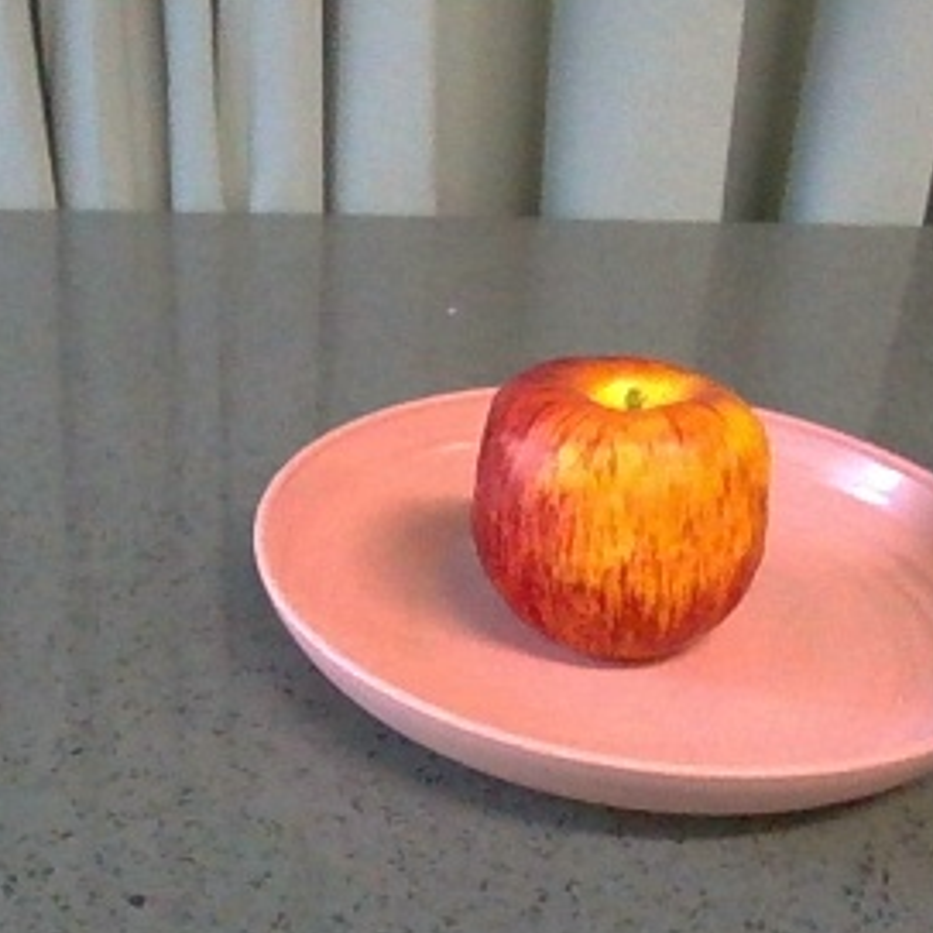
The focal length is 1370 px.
The range from the camera to the apple is 29.9 centimeters.
The physical width of the apple comes out to 6.6 centimeters.
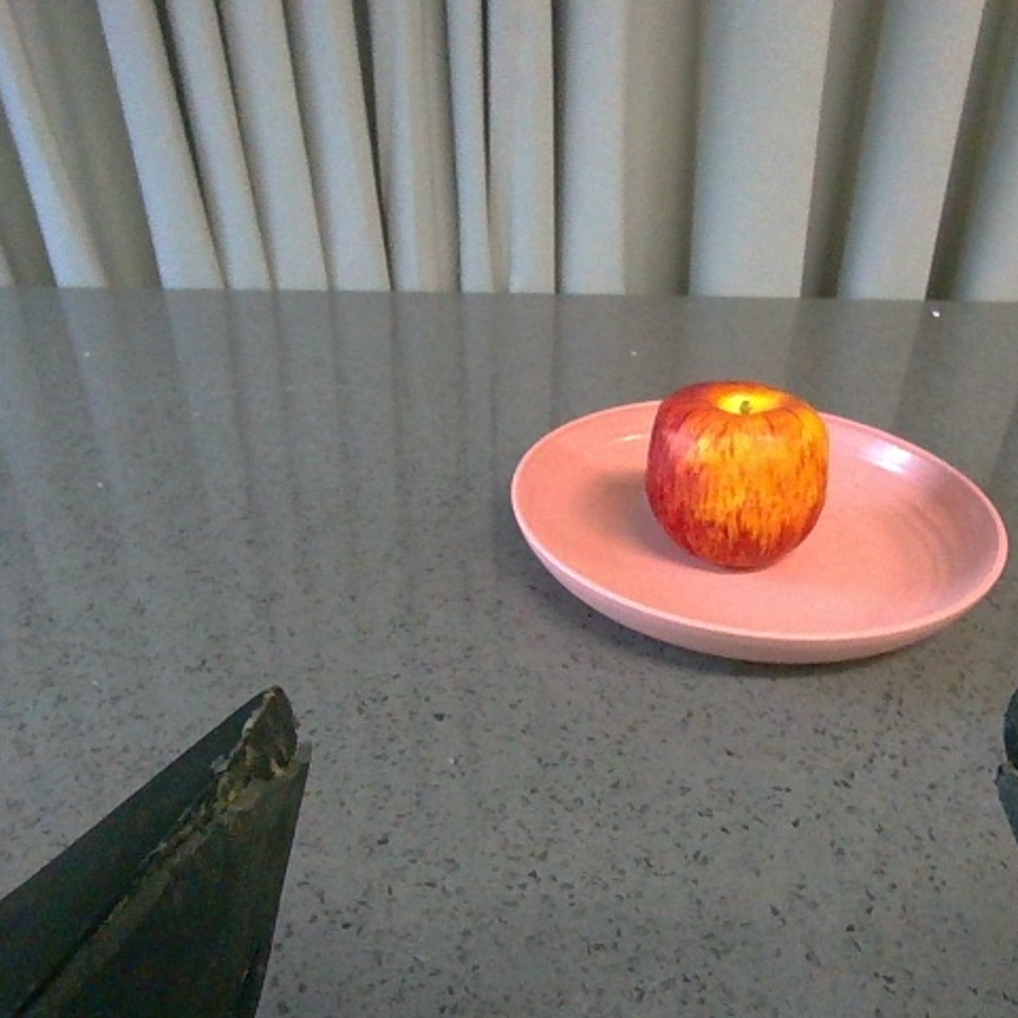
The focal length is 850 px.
The range from the camera to the plate is 32.9 centimeters.
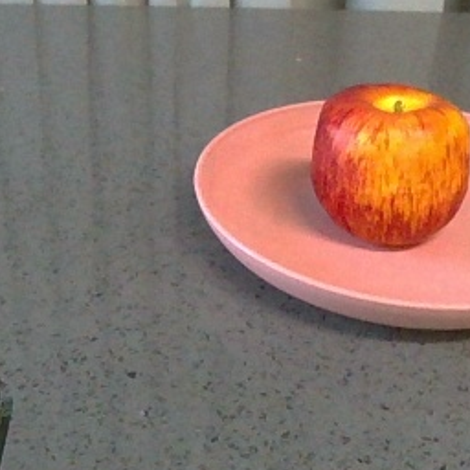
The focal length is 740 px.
The range from the camera to the apple is 29.9 centimeters.
